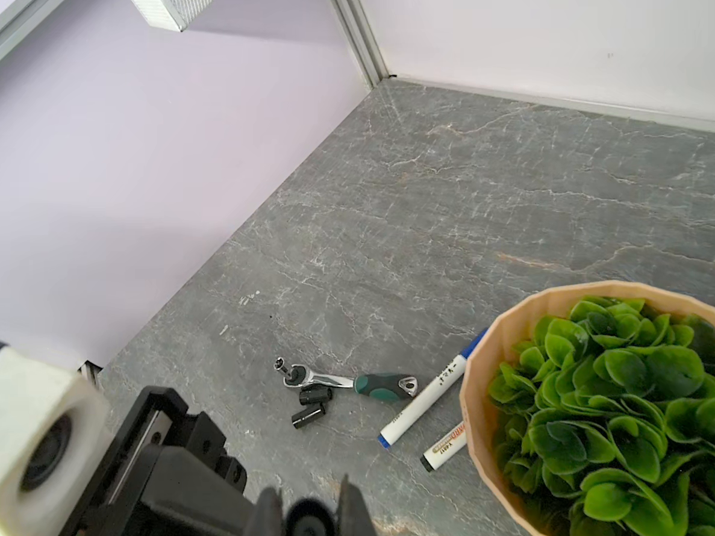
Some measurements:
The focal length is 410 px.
point (583,358) or point (176,194) nearer camera: Point (583,358)
point (559,464) depth from viewpoint: 21.7 cm
more distant of point (256,42) / point (297,329): Point (256,42)
depth order point (31,330) vs point (35,44) - farther: Point (31,330)
point (583,358) → point (35,44) length: 65.7 cm
distance from point (31,330) to point (256,42): 56.0 cm
